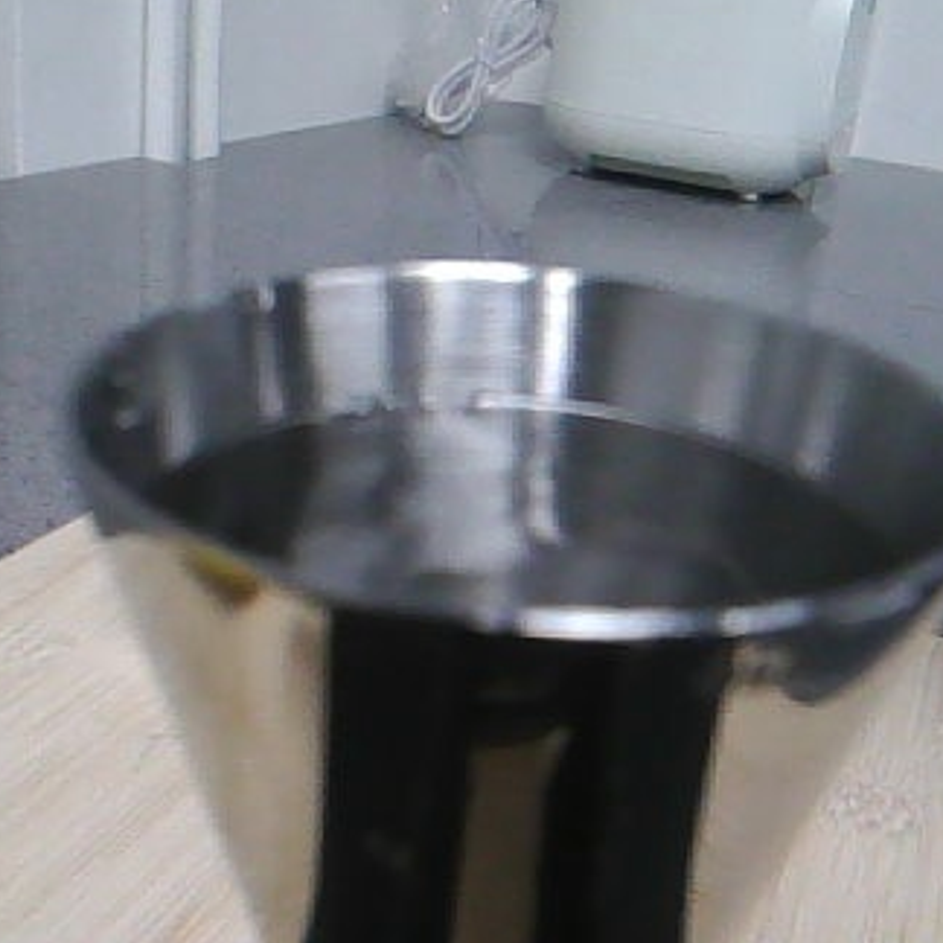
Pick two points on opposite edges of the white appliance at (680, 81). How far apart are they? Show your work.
Physical span ~ 20.9 cm
Edge pixels: (551, 81), (860, 81)
Apparent span = 860 - 551 = 309 px
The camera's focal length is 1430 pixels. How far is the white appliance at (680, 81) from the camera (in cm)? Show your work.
Depth = focal length * physical span / apparent span = 1430 * 20.9 / 309 = 96.7 cm
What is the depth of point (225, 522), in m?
0.098
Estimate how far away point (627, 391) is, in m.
0.110
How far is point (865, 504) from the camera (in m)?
0.099
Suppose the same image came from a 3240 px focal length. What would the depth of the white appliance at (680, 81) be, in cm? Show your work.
Depth = focal length * physical span / apparent span = 3240 * 20.9 / 309 = 219.1 cm
